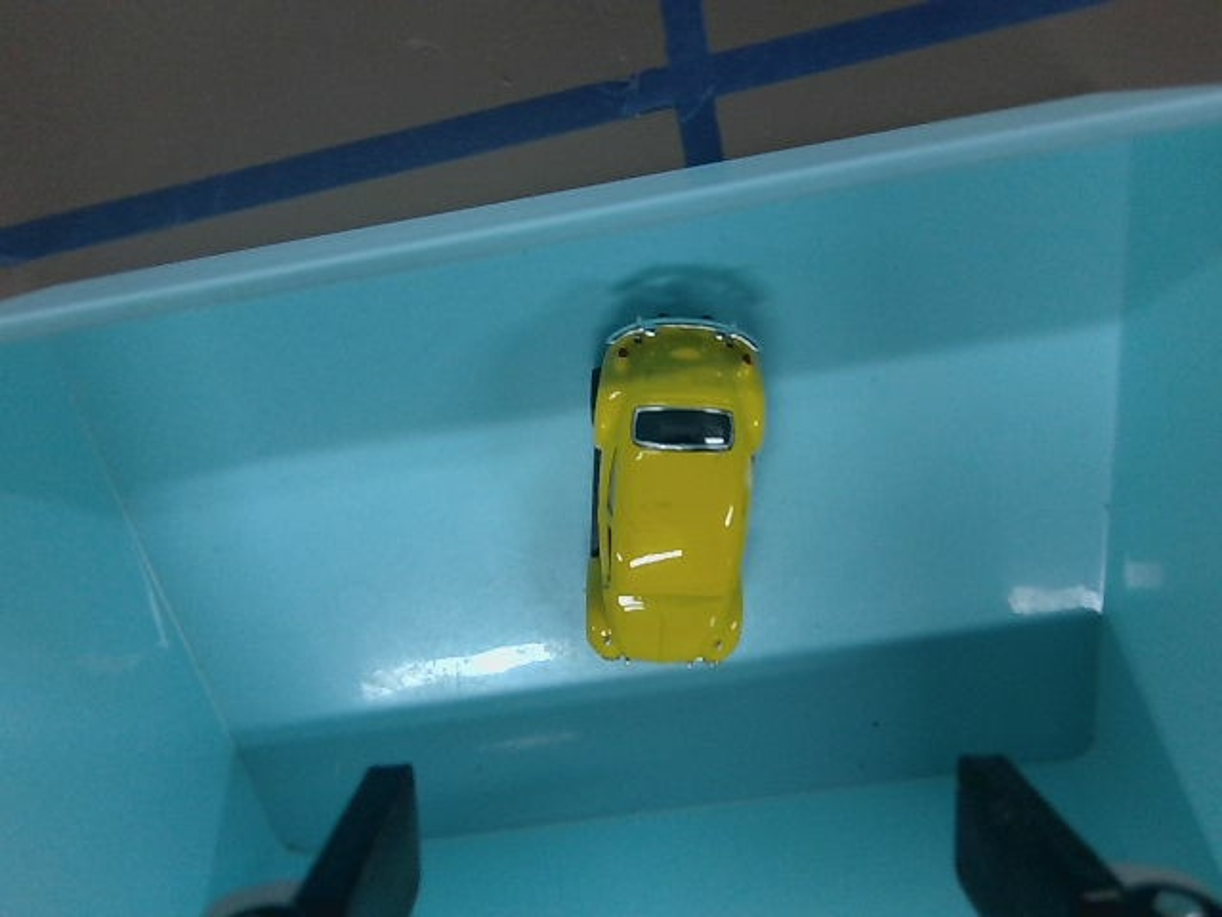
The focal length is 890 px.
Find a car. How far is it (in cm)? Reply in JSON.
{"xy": [676, 390], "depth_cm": 22.6}
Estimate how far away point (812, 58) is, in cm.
22.1
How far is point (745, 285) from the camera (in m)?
0.243
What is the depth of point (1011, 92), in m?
0.222
